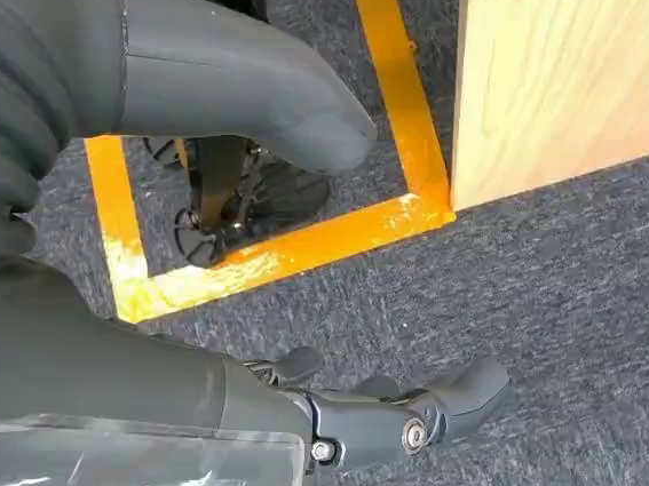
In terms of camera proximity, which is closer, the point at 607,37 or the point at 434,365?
the point at 607,37

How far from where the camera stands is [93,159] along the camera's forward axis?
86.6 cm

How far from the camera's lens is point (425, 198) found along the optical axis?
0.739 metres

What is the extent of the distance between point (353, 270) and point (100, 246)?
0.425 meters

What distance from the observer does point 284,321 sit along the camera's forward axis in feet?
2.442

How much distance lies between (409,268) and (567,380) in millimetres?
268

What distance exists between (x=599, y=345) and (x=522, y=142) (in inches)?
13.12

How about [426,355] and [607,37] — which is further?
[426,355]

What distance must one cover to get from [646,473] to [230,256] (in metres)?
0.659

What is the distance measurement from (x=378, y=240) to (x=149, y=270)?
369 millimetres

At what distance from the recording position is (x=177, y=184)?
0.840 m

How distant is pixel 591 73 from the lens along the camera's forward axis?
379 mm

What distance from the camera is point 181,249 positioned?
0.799 metres

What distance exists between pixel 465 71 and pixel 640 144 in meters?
0.424

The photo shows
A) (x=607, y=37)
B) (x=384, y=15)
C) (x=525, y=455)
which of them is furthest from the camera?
(x=384, y=15)

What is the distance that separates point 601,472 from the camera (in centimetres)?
61.3

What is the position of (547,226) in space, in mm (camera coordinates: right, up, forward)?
(321, 23, 683)

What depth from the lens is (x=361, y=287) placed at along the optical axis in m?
0.727

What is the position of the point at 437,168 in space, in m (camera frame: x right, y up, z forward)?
(0.174, 0.113, 0.744)

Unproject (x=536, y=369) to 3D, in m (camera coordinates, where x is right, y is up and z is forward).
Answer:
(0.293, -0.176, 0.654)

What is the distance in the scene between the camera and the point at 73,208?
869 millimetres

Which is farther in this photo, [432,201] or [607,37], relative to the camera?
[432,201]

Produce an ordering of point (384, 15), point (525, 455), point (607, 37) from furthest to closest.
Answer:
point (384, 15)
point (525, 455)
point (607, 37)
